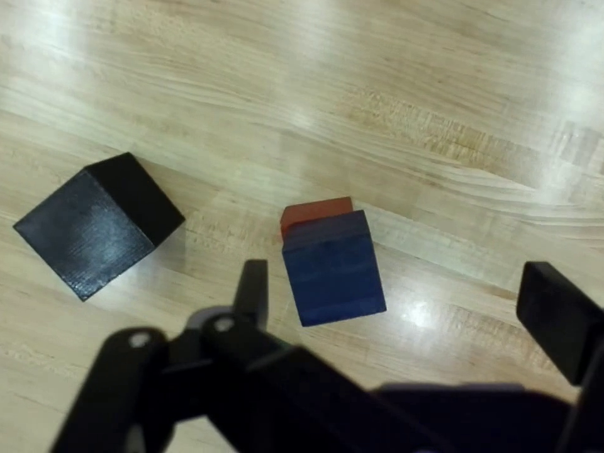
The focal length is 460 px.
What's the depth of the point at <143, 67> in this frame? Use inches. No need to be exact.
Approximately 13 in

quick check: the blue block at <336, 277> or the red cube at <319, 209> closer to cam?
The blue block

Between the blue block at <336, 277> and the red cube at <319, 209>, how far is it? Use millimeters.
Approximately 85 mm

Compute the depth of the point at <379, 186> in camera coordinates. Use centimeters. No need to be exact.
Approximately 35 cm

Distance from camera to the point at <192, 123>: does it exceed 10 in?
Yep

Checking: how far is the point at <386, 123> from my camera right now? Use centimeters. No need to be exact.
Approximately 34 cm

